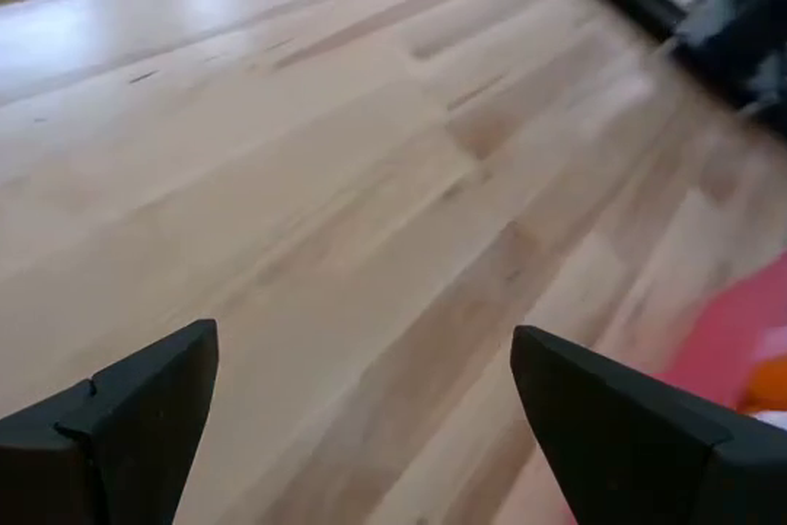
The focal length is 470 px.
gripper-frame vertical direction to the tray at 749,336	down
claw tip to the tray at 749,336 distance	9.6 inches
